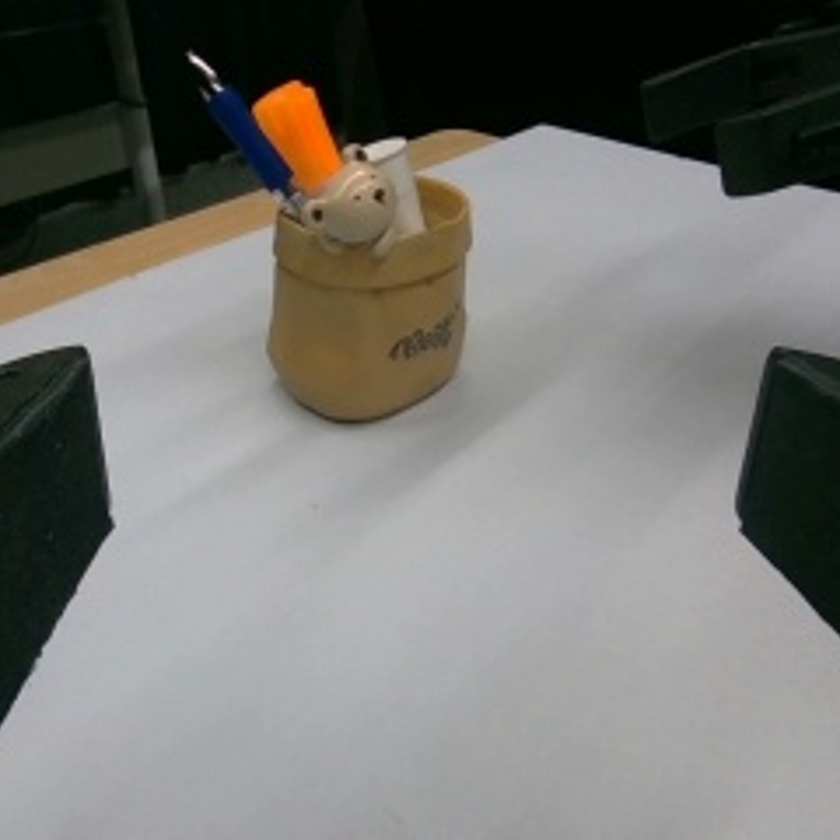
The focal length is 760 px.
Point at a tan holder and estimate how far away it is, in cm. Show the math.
Pixel: (369, 313)
Opposite edges: (274, 291), (463, 302)
Span in the image = sqrt((463 - 274)^2 + (302 - 291)^2) = 189 px
True span ≈ 7.6 cm
Depth = focal length * true span / span in the image = 760 * 7.6 / 189 = 30.6 cm
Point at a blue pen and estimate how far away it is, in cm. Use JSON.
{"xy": [229, 113], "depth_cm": 26.8}
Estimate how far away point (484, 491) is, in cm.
27.9
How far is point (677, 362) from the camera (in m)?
0.349
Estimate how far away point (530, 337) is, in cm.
36.8
